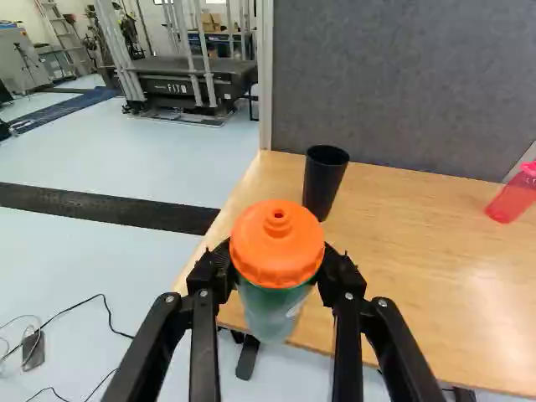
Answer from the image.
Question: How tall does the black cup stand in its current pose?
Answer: 173mm

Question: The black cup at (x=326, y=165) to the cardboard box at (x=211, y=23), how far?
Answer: 5622mm

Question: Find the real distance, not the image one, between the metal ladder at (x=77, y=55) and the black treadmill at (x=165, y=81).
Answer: 4737mm

